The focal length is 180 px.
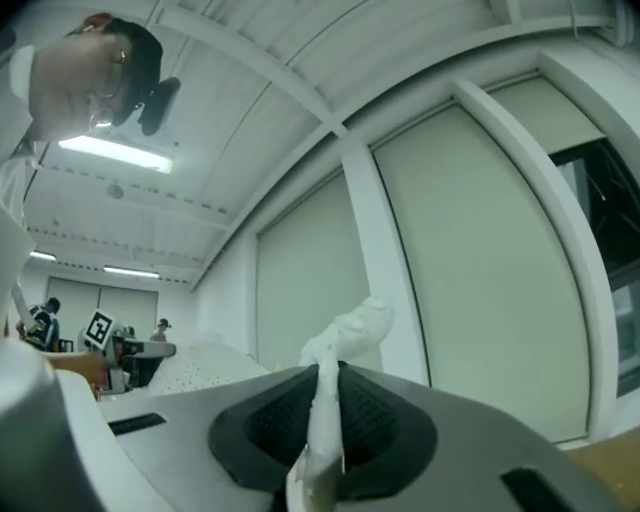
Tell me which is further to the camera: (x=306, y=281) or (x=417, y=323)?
(x=306, y=281)

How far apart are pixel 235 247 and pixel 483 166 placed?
9.374ft

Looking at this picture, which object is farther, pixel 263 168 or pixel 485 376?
pixel 263 168

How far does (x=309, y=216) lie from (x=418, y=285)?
1.210m

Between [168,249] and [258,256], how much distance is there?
2064 mm

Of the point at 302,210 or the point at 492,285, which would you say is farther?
the point at 302,210

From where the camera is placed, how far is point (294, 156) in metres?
1.592

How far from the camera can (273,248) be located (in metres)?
2.088

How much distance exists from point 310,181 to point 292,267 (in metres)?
0.870

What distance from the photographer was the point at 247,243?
7.497ft

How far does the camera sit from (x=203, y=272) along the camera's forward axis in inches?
135.90

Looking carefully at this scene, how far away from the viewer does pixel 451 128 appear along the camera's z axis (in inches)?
37.72

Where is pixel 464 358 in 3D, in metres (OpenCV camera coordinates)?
(0.727, 0.509, 0.662)

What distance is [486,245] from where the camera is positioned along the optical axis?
722mm

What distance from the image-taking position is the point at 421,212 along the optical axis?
1.017 meters

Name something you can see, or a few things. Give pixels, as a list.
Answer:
- mat [328, 384]

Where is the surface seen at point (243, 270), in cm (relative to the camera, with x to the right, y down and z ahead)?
(-95.1, 17.5, 216.6)

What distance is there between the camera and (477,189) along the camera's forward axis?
800 mm
